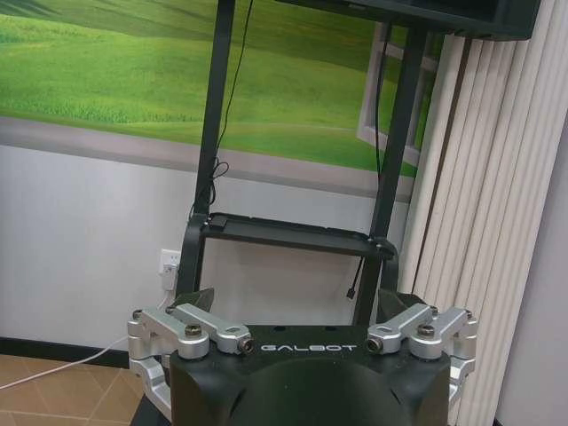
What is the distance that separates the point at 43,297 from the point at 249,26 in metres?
1.07

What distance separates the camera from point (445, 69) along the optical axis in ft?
3.14

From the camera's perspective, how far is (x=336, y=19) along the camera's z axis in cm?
100.6

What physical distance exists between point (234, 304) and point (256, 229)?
0.38m

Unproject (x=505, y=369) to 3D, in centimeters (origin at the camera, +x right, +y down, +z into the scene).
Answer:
(72.6, 49.2, 108.9)

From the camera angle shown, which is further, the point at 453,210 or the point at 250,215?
the point at 250,215

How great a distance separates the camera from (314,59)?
102.7 cm

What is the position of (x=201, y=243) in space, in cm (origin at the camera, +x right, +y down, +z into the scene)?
(-20.6, 7.7, 94.6)

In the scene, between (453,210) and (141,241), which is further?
(141,241)

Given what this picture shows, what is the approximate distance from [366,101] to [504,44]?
37.8 cm

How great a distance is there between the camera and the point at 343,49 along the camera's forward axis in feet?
3.36

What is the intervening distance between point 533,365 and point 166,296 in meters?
1.13

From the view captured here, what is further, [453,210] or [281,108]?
[281,108]

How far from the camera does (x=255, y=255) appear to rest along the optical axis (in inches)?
44.26

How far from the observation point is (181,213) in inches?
42.92

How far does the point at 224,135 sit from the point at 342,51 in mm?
430

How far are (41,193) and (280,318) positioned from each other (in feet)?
2.79

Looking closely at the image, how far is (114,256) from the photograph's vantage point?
110.6 cm

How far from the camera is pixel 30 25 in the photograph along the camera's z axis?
0.98m

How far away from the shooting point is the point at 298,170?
1084mm

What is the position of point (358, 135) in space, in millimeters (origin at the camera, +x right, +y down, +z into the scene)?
(252, -248, 1073)
